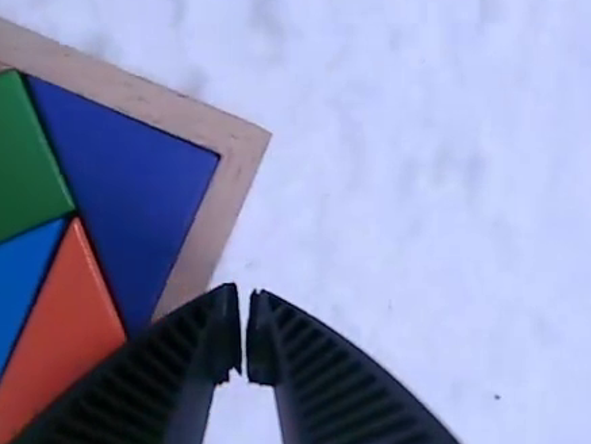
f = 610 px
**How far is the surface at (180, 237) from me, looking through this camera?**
140 millimetres, roughly.

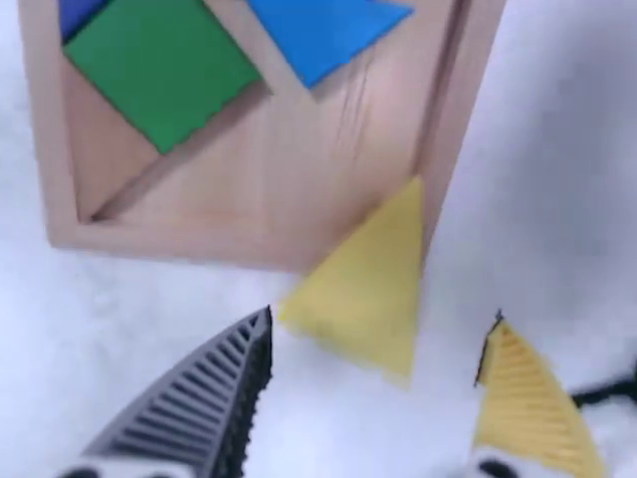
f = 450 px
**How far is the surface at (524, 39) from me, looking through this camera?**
129 millimetres, roughly.

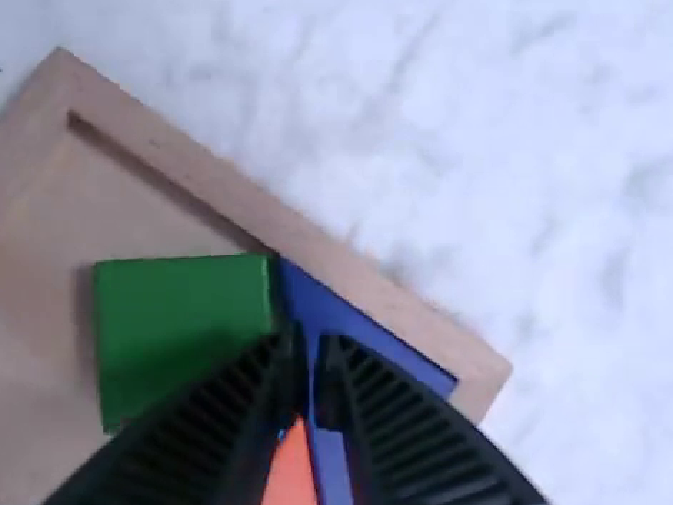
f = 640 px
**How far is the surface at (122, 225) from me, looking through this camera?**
138 millimetres, roughly.

